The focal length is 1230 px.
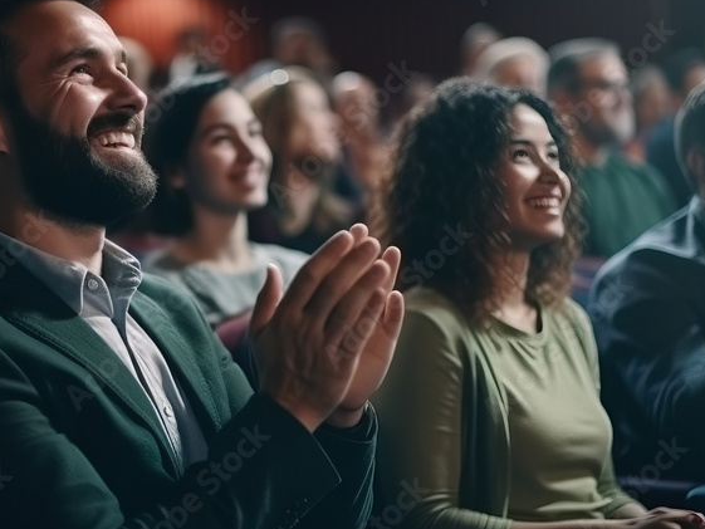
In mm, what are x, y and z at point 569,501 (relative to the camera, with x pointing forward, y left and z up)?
(1816, -315, -346)

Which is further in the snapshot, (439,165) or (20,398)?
(439,165)

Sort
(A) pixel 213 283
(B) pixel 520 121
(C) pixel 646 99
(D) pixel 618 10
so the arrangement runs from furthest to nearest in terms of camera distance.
(D) pixel 618 10, (C) pixel 646 99, (A) pixel 213 283, (B) pixel 520 121

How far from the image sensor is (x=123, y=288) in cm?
140

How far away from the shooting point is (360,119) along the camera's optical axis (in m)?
5.13

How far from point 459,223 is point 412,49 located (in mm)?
7104

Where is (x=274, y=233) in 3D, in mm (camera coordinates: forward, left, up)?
(3556, 226, 91)

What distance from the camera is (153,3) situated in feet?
29.5

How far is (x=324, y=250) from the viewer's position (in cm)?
121

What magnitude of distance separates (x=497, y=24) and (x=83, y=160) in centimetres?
760

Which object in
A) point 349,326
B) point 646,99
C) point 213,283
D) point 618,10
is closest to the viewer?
point 349,326

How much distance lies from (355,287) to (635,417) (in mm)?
1067

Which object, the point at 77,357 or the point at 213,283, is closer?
the point at 77,357

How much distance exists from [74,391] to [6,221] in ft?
0.75

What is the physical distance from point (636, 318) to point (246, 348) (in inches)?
27.7

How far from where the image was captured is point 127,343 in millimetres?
1389

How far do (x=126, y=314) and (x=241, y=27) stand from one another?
7.73m

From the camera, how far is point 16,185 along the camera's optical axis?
4.42ft

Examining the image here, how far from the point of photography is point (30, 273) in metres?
1.32

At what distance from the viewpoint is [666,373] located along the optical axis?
6.82 feet

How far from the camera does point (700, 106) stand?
2315 mm

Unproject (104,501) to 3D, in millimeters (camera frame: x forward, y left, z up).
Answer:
(1179, 240, -231)

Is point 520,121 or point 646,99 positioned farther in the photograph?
point 646,99
